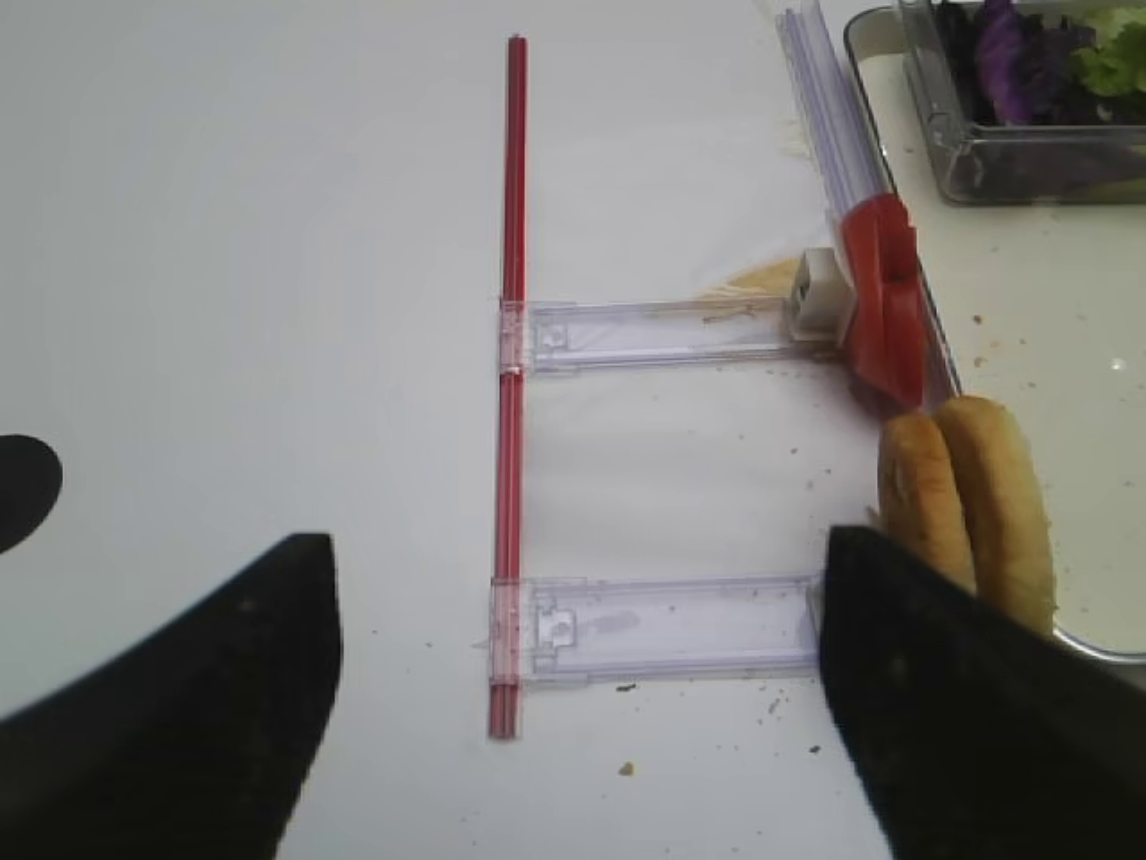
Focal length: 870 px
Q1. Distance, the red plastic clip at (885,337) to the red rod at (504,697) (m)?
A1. It's about 0.199 m.

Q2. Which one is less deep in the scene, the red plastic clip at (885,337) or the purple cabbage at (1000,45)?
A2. The red plastic clip is closest.

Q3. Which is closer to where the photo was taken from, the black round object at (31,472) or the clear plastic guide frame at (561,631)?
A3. The clear plastic guide frame, it seems.

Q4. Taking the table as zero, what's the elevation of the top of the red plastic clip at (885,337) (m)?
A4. Its top is 0.064 m up.

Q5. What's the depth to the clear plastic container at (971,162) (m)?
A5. It's roughly 0.417 m from the lens.

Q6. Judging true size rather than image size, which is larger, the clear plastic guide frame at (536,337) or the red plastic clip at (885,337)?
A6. The bigger one is the clear plastic guide frame.

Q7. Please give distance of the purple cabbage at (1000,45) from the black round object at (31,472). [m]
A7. About 0.494 m, straight-line.

